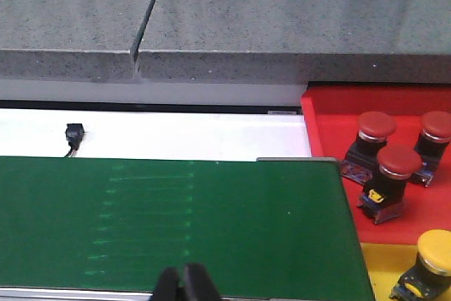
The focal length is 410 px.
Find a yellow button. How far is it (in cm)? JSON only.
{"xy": [435, 242], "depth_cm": 31.9}
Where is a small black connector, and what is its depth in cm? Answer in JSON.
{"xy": [74, 132], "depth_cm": 54.0}
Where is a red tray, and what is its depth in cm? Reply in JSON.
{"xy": [331, 108], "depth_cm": 55.2}
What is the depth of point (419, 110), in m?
0.541
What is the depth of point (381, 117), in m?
0.427
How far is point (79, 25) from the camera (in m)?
0.567
